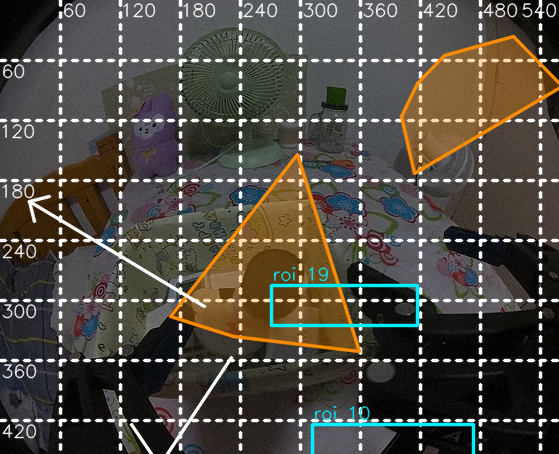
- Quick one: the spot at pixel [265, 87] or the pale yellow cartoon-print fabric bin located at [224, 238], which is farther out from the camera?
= spot at pixel [265, 87]
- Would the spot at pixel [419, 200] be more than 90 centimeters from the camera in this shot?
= no
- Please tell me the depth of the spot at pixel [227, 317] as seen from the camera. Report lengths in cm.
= 19.1
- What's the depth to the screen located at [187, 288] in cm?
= 22.1
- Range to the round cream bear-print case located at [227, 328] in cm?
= 18.2
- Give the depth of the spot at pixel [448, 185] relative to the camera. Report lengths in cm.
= 60.1
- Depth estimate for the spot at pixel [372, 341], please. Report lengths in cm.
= 11.3
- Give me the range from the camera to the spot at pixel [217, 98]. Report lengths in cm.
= 32.2
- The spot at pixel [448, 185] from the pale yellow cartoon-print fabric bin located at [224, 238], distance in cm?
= 80.6
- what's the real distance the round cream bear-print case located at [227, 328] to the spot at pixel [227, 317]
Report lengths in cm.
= 1.2
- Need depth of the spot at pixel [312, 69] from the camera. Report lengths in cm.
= 48.1
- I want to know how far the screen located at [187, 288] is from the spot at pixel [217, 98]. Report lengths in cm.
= 33.9
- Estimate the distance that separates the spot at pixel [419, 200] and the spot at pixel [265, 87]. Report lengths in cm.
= 39.7
